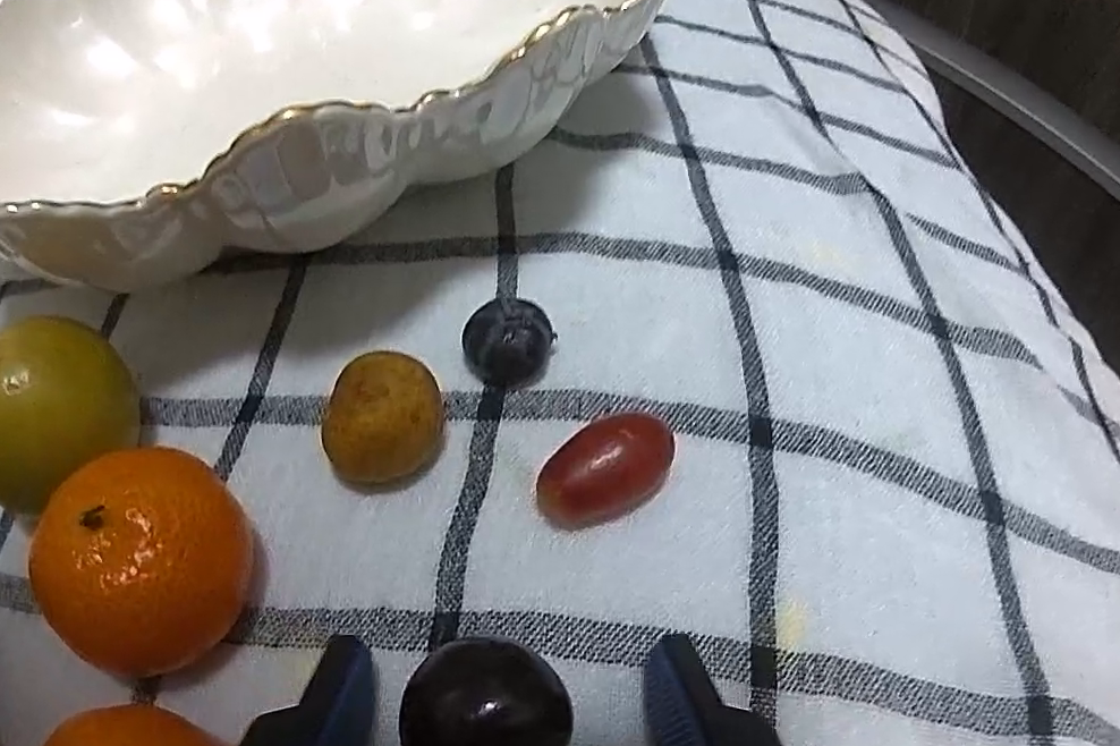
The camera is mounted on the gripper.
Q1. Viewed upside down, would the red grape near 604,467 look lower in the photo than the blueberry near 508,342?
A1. no

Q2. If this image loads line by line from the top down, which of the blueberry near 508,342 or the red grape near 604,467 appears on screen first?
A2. the blueberry

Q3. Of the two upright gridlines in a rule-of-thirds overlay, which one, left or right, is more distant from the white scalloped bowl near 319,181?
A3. right

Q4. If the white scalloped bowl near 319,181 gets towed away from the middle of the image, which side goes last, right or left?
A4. right

